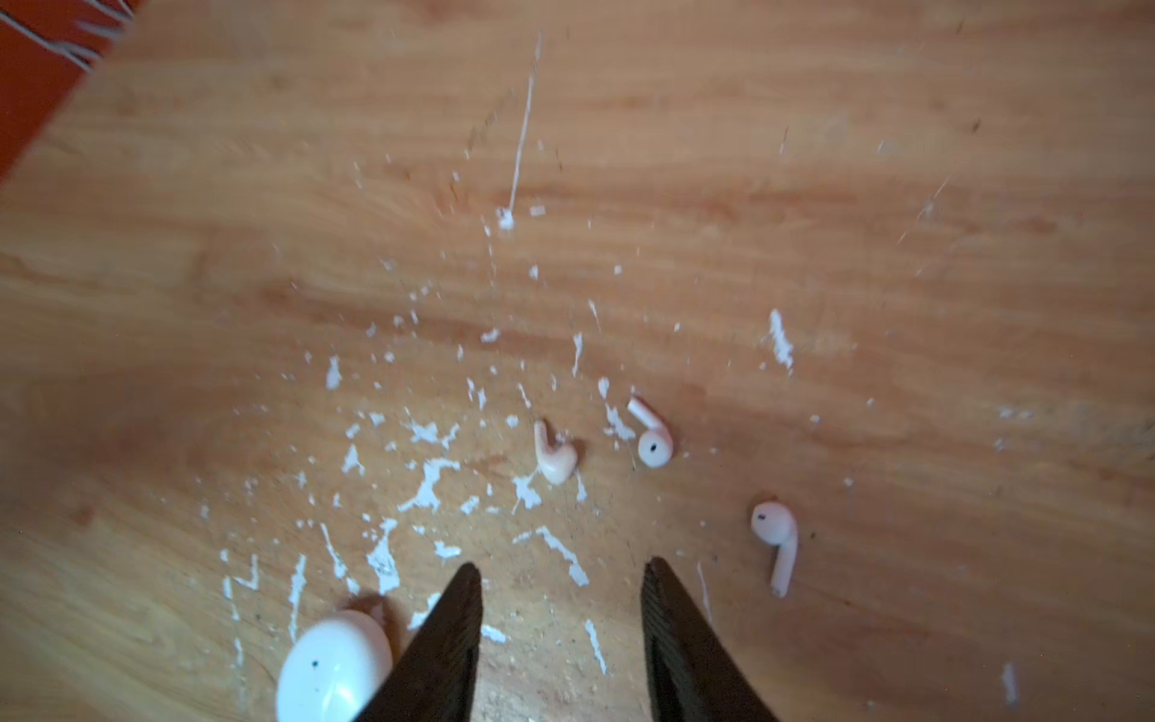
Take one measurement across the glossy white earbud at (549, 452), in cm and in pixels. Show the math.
Actual span ≈ 2.5 cm
Opposite edges: (534, 437), (571, 474)
Apparent span = √((571 − 534)² + (474 − 437)²) = 52 px
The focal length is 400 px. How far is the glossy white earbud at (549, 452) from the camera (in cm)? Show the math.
Depth = focal length × actual span / apparent span = 400 × 2.5 / 52 = 19.2 cm
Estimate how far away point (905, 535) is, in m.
0.166
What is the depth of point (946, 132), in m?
0.226
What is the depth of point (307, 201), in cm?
31.1
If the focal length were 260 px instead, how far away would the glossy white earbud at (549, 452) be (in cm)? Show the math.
Depth = focal length × actual span / apparent span = 260 × 2.5 / 52 = 12.5 cm
